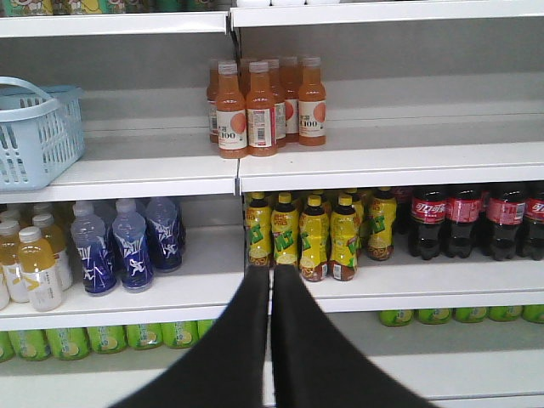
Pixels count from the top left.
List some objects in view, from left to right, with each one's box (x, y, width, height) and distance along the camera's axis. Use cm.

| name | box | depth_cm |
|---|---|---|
| light blue plastic basket | [0, 76, 84, 115] | 76.7 |
| green can | [8, 330, 43, 31] | 111.3 |
| green can | [46, 328, 45, 32] | 111.5 |
| blue bottle | [71, 201, 45, 95] | 92.1 |
| green can | [87, 326, 41, 28] | 113.6 |
| blue bottle | [113, 199, 40, 93] | 93.2 |
| green can | [127, 323, 35, 27] | 114.5 |
| blue bottle | [146, 197, 36, 75] | 100.2 |
| green can | [161, 321, 38, 27] | 113.8 |
| orange juice bottle | [207, 60, 11, 83] | 98.9 |
| orange juice bottle | [216, 61, 31, 98] | 88.0 |
| orange juice bottle | [246, 61, 31, 95] | 88.7 |
| orange juice bottle | [265, 59, 21, 88] | 93.5 |
| orange juice bottle | [298, 57, 28, 89] | 95.3 |
| green can | [379, 309, 34, 18] | 118.3 |
| dark cola bottle | [408, 185, 38, 75] | 100.7 |
| green can | [416, 309, 36, 16] | 118.4 |
| green can | [454, 307, 34, 16] | 118.0 |
| green can | [488, 305, 35, 17] | 118.8 |
| green can | [522, 304, 22, 19] | 117.6 |

